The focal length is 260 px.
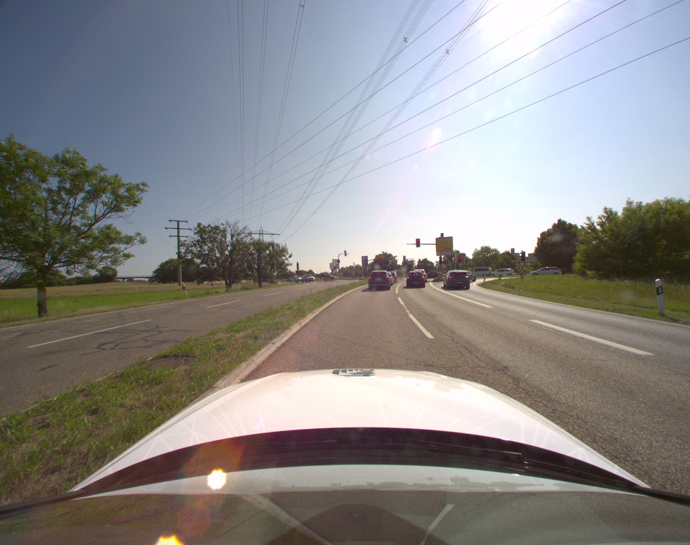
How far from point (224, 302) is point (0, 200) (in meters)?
8.74

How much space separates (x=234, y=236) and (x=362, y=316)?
18.6 metres

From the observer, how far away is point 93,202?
12.5 meters

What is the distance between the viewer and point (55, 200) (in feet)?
38.9

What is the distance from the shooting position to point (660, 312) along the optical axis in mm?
8158

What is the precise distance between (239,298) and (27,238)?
8.38 metres

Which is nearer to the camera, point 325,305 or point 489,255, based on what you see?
point 325,305

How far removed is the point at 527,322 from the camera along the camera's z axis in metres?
7.26

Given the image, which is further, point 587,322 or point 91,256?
point 91,256

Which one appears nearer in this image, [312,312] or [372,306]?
[312,312]

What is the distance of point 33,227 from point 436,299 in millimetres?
17273

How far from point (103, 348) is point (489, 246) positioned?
284ft

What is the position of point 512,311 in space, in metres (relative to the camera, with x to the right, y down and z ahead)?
(5.73, 1.42, 9.08)

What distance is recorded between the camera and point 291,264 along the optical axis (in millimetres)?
33491

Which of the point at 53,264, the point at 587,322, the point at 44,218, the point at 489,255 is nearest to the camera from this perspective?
the point at 587,322

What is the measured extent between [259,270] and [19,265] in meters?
20.9

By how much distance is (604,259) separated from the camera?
955 inches

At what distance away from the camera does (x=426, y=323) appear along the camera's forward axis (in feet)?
23.8

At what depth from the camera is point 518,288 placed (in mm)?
19494

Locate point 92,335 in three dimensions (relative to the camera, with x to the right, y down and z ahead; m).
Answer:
(-6.46, 1.60, 6.48)

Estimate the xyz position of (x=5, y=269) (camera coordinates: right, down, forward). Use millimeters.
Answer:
(-13234, -67, 9922)

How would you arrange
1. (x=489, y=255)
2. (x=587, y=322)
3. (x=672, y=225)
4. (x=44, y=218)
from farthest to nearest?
(x=489, y=255)
(x=672, y=225)
(x=44, y=218)
(x=587, y=322)

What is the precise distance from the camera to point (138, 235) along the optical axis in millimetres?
13506
